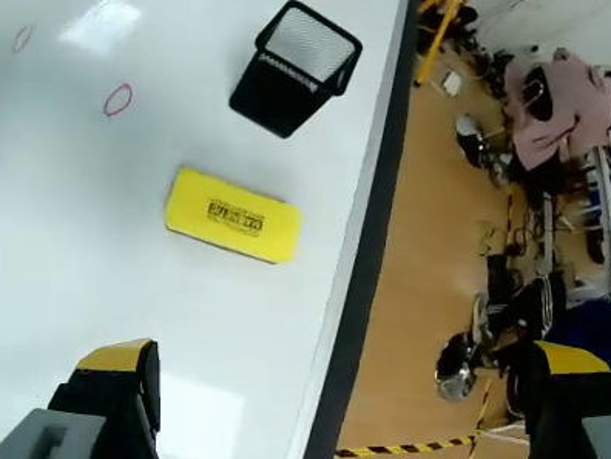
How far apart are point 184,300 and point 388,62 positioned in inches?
15.57

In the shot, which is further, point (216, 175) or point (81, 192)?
point (216, 175)

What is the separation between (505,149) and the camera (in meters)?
1.735

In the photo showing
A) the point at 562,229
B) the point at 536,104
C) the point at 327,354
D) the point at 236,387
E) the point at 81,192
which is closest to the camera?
the point at 81,192

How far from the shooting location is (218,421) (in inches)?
9.52

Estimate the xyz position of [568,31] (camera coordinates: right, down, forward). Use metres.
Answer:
(2.066, -1.568, 1.588)

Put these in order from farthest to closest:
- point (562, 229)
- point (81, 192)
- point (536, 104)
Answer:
point (562, 229) → point (536, 104) → point (81, 192)

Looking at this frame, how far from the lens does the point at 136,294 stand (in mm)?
234

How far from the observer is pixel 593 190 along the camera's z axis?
2319mm

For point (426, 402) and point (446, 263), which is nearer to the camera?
point (426, 402)

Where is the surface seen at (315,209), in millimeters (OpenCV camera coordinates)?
(10, -19, 317)

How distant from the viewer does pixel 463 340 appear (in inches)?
56.02

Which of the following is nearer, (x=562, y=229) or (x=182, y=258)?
(x=182, y=258)

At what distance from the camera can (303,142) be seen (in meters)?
0.322

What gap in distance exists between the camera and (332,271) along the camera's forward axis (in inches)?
12.35

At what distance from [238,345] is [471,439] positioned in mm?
1865

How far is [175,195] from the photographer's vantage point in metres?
0.241

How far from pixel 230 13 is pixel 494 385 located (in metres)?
2.084

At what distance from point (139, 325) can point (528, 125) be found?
1603mm

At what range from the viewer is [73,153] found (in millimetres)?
223

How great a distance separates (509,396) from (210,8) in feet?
5.100

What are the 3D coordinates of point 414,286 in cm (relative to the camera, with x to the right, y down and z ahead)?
(47.9, 26.0, 138.0)

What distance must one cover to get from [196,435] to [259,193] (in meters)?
0.227
